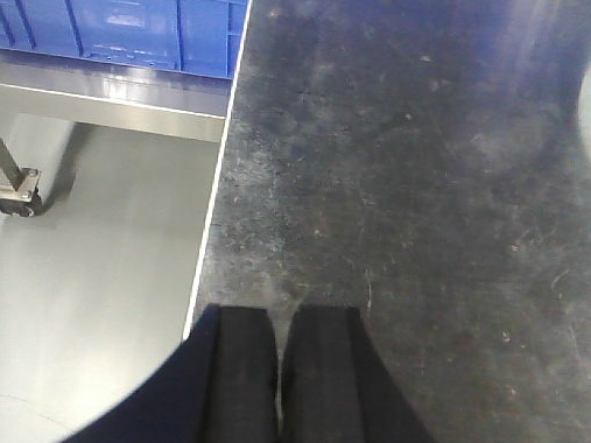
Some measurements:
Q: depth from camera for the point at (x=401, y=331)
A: 22.7 cm
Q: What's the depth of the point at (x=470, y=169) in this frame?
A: 26.9 cm
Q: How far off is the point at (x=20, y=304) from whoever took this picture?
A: 102.6 cm
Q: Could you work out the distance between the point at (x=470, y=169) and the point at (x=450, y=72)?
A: 5.9 cm
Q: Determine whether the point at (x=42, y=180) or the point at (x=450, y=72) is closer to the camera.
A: The point at (x=450, y=72)
